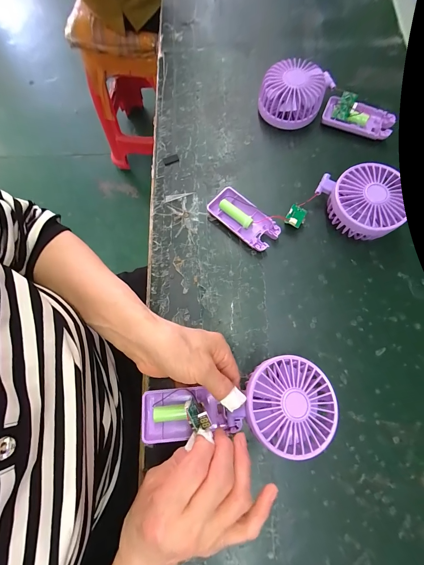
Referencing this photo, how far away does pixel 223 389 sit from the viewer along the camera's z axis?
23.2 cm

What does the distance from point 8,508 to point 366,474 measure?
12.09 inches

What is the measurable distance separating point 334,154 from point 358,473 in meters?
0.398

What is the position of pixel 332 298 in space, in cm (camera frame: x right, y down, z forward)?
(14.5, 2.0, 31.0)

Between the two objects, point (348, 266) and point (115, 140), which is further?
point (115, 140)

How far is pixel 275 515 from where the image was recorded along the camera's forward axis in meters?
0.259

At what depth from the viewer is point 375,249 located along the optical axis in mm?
323

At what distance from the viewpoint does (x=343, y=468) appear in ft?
0.879

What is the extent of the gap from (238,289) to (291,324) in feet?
0.245

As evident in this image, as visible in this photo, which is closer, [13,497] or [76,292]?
[13,497]

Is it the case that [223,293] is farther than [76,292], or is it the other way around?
[223,293]

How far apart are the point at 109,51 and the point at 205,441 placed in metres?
0.992

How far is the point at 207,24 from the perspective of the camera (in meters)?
0.436

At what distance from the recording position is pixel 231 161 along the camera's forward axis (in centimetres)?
36.8

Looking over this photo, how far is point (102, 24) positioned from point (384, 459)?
105.6 cm

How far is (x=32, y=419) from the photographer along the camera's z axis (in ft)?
0.567

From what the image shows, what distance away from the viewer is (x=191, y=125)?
1.268 ft

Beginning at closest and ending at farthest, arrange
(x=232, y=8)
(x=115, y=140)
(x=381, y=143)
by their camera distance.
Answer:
1. (x=381, y=143)
2. (x=232, y=8)
3. (x=115, y=140)

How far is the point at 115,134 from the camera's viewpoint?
102.5 cm

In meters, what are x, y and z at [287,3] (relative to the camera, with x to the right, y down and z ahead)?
(0.132, -0.488, 0.450)

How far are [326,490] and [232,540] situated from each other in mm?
128

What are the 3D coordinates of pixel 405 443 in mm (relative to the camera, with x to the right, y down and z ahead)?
(203, 169, 270)

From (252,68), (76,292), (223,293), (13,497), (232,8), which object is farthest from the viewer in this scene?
(232,8)
